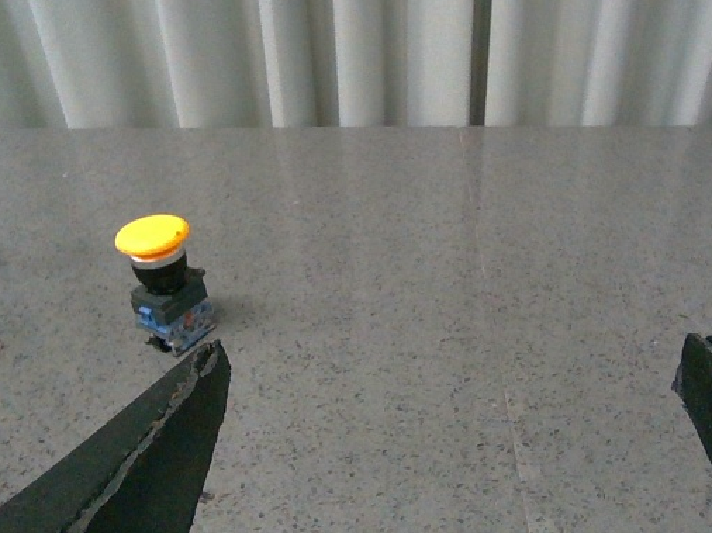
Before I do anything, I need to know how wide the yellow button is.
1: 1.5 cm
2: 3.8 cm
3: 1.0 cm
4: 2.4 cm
2
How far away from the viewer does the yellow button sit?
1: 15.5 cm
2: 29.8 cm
2
